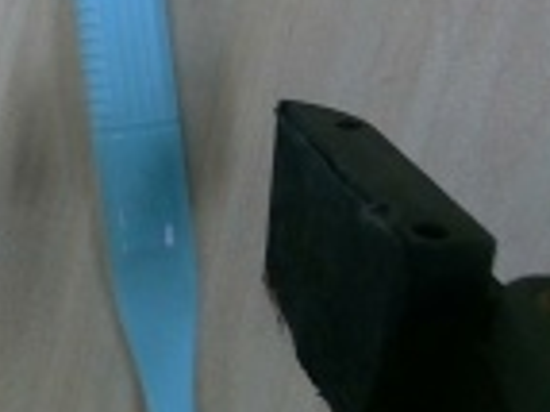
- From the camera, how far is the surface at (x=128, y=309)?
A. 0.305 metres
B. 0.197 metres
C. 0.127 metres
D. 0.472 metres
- C
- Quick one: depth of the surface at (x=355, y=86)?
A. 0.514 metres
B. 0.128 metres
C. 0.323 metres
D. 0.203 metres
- B
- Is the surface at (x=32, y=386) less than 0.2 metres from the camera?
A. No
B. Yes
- B
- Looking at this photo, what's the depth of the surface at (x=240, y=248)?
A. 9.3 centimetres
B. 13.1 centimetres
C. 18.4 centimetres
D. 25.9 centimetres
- B
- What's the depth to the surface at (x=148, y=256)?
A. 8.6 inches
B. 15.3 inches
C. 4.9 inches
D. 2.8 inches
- C
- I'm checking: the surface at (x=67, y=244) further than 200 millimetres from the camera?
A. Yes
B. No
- B
